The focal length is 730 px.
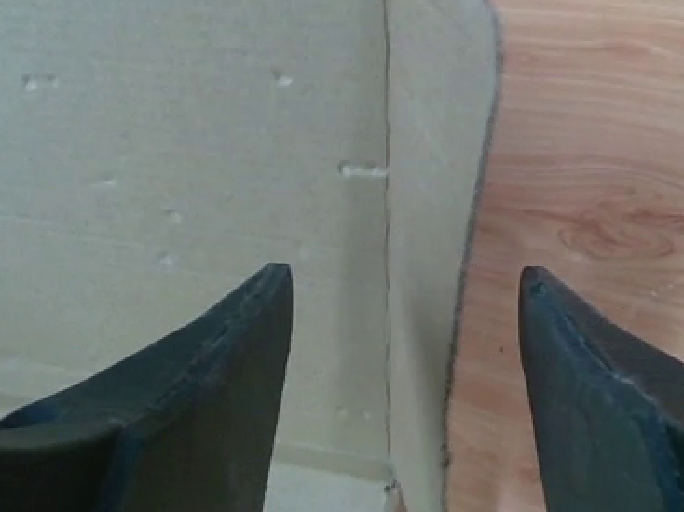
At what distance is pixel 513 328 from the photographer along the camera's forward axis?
0.991 ft

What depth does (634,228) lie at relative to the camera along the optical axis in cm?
29.4

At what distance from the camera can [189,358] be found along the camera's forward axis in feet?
0.325

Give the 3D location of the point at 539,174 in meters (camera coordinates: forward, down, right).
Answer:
(0.317, -0.037, 0.089)

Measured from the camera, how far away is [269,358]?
0.431 ft

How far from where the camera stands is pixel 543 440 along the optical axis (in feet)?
0.418

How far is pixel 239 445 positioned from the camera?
11.1 centimetres

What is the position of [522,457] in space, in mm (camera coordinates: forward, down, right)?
(287, 78, 71)

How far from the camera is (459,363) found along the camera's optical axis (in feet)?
1.010

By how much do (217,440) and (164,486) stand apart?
19 mm

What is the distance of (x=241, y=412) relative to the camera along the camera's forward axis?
0.112 metres

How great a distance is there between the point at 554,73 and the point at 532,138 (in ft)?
0.115

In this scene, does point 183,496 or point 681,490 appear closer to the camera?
point 681,490

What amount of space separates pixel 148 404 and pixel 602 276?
0.809ft

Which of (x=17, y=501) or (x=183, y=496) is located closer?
(x=17, y=501)

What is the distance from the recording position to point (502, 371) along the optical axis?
29.9cm

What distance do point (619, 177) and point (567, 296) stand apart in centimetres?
20.1

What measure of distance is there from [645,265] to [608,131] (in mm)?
64

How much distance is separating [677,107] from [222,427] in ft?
0.892

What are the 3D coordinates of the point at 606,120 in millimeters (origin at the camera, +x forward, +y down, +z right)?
(312, -61, 119)
